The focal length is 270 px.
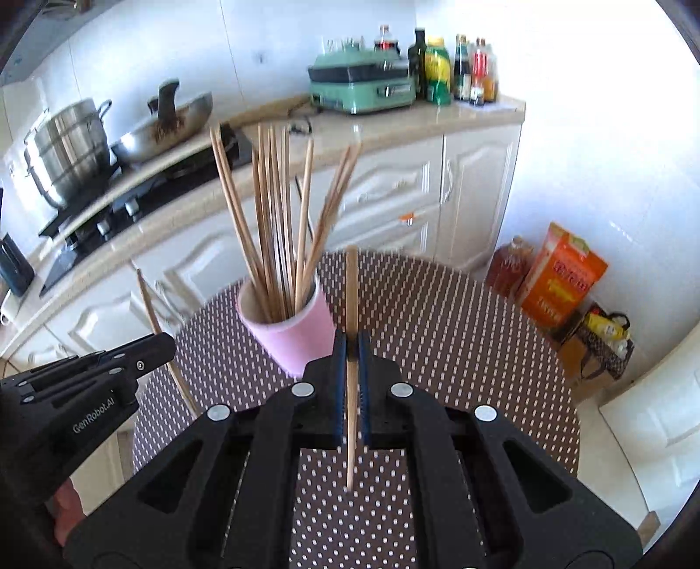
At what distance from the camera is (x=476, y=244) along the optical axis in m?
1.044

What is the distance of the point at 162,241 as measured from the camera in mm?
444

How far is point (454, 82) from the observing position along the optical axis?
0.707 meters

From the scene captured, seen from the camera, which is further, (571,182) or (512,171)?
(512,171)

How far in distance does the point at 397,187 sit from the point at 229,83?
718 millimetres

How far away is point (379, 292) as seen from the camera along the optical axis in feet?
1.174

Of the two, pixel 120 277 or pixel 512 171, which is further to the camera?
pixel 512 171

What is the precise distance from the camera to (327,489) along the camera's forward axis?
0.196 meters

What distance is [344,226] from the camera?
0.657 meters

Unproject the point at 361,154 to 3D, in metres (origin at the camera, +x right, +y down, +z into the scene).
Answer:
(0.022, -0.249, 0.547)

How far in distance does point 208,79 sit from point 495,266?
132.4 cm

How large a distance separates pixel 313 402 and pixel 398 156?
615 mm

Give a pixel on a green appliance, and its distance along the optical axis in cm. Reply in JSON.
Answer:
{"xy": [363, 88], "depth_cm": 57.6}

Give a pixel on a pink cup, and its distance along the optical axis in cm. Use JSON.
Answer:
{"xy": [297, 337], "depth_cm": 22.8}

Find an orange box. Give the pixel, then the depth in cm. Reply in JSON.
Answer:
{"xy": [564, 276], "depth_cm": 74.6}

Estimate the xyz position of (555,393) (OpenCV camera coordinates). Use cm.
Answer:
(23.3, 14.1, 21.8)

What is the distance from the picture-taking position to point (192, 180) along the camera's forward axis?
1.690 ft

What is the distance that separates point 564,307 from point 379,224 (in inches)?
30.40

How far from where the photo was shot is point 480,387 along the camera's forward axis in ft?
0.812

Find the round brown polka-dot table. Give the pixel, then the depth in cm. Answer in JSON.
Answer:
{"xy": [459, 333], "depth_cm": 29.9}

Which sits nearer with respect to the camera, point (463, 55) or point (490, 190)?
point (463, 55)
